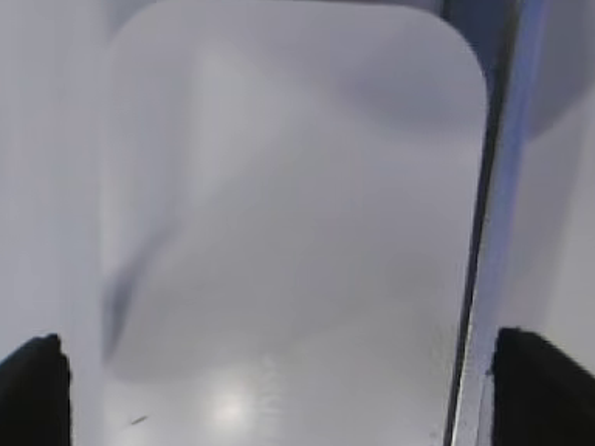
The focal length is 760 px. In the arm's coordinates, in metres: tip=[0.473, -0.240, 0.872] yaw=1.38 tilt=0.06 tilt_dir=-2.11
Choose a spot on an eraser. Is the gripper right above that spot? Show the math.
Eraser: at (288, 298)
Where the gripper would land: (279, 344)
Offset right in the picture ≈ 0.001 m
Offset up in the picture ≈ 0.008 m
Picture right, in the arm's axes = (cos(yaw), sin(yaw)) = (cos(1.38), sin(1.38)) = (0.190, 0.982)
Picture up, in the arm's axes = (-sin(yaw), cos(yaw)) = (-0.982, 0.190)
Move = offset right × picture right + offset up × picture up = 0.001 × (0.190, 0.982) + 0.008 × (-0.982, 0.190) = (-0.008, 0.003) m
New position = tip + move = (0.473, -0.240) + (-0.008, 0.003) = (0.465, -0.237) m
Distance to move = √((-0.008)² + 0.003²) = 0.009 m
Lined up (within 0.02 m)? 0.009 < 0.02, so yes
